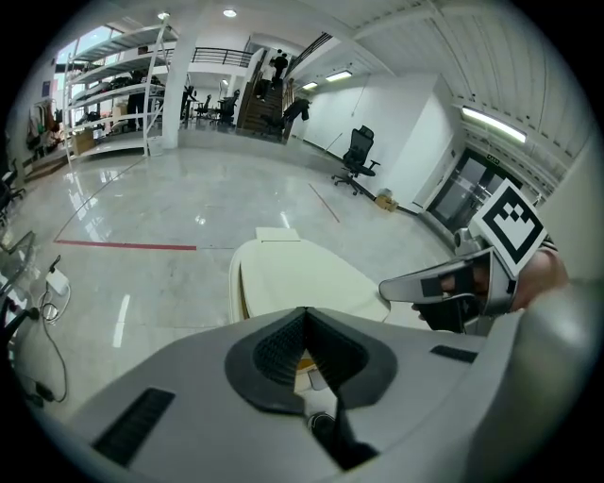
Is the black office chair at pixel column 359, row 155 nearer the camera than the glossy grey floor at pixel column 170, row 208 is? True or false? False.
